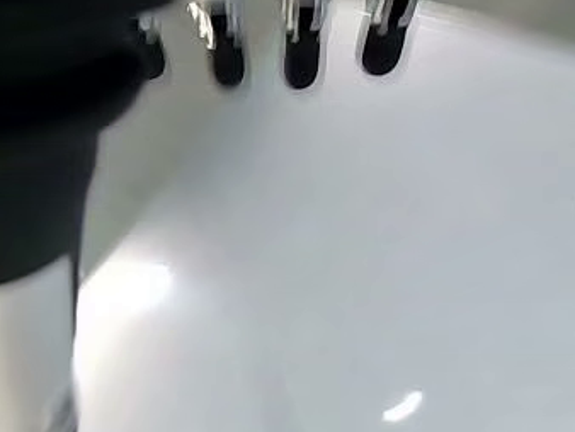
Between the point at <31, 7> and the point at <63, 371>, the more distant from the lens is the point at <63, 371>.
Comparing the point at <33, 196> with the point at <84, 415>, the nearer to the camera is the point at <33, 196>.
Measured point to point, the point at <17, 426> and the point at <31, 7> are 7 centimetres apart.
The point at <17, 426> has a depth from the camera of 8 centimetres.
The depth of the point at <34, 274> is 7 centimetres.
